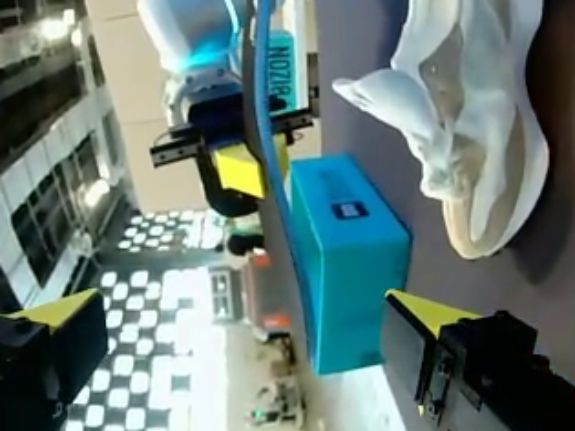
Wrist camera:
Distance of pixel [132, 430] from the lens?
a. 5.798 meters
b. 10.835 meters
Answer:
a.
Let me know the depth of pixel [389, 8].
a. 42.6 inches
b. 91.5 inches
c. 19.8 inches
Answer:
c.
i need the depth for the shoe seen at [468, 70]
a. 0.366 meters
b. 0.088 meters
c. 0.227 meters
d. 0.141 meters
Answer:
c.
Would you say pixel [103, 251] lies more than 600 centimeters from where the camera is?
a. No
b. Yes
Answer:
b.
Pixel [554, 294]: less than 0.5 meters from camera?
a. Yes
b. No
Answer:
a.
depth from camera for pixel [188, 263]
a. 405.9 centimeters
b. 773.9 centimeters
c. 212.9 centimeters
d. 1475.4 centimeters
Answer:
b.
